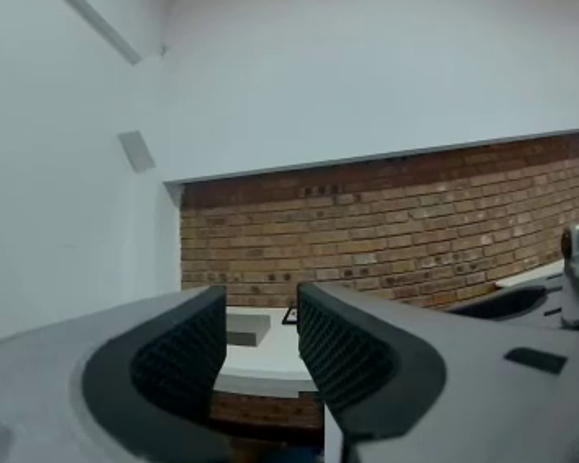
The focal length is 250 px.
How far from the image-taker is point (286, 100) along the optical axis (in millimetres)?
1097

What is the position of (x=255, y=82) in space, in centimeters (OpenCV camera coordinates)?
(-17.1, -78.0, 112.2)

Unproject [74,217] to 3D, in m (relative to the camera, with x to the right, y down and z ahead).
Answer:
(-0.861, -0.007, 0.791)

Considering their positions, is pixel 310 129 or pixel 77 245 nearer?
pixel 77 245

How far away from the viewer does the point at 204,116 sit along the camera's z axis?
1157 millimetres

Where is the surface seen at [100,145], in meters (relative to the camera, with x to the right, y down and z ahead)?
(-0.887, -0.359, 0.904)

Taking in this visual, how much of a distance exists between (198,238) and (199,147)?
499 mm

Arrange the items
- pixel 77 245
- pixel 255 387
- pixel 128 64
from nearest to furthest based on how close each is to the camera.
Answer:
pixel 255 387, pixel 77 245, pixel 128 64

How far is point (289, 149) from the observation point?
3.588 ft

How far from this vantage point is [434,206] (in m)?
1.14

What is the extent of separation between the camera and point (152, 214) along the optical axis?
1.13m

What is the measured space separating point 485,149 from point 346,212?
0.83 meters

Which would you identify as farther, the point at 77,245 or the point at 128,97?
the point at 128,97

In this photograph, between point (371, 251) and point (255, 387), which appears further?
point (371, 251)

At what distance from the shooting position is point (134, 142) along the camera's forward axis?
102.8 cm

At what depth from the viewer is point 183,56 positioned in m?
1.20

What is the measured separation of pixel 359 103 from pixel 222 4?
123.6 cm

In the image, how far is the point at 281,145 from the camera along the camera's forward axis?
1.10m

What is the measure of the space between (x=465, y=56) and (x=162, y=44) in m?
1.89

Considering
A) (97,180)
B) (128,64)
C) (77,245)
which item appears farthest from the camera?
(128,64)

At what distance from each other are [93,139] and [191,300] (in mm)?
1213

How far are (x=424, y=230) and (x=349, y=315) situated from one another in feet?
4.01

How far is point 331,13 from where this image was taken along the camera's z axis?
3.499 ft
